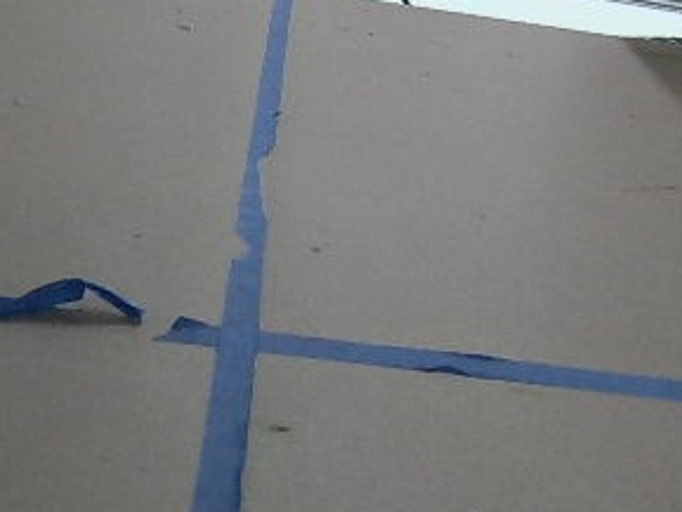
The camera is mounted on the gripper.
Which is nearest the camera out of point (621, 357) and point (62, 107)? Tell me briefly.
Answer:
Looks like point (621, 357).
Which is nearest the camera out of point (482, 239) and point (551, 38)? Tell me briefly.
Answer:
Looks like point (482, 239).
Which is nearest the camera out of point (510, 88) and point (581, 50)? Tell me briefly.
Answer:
Looks like point (510, 88).
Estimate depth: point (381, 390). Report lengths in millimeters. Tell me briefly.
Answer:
I'd estimate 280 mm.
